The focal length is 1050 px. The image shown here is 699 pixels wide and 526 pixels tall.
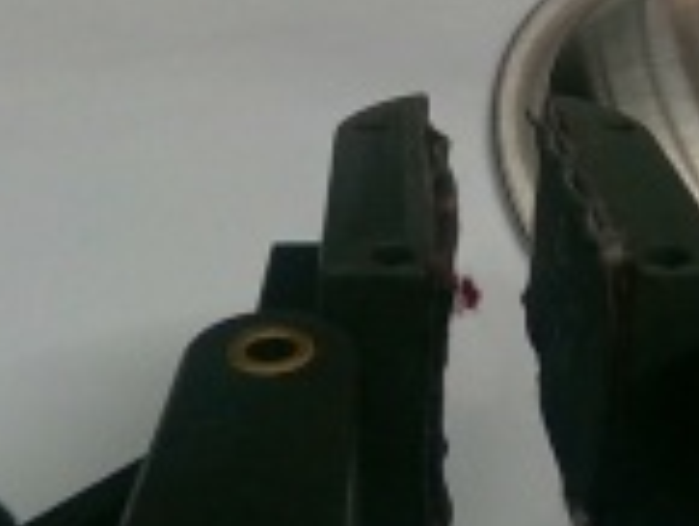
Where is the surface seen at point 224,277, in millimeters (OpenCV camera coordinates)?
(-18, 2, 155)

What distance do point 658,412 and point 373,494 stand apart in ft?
0.07

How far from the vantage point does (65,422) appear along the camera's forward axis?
13.8cm

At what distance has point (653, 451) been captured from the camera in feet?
0.26

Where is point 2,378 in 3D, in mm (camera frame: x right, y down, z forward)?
(-45, 15, 141)

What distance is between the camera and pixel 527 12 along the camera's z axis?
203 millimetres

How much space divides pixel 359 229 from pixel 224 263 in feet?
0.25

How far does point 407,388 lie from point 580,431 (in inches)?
0.59

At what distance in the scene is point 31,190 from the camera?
163 millimetres

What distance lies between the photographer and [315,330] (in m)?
0.07

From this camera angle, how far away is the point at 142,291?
0.15 metres

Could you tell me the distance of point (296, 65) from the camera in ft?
0.61

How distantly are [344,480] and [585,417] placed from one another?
1.09 inches

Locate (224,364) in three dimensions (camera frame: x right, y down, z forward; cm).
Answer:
(-0.8, 0.7, 7.2)

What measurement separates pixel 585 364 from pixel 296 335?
0.02 meters

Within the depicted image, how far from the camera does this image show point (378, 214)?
84 mm

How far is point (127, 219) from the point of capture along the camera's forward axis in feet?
0.53

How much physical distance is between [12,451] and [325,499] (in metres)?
0.09
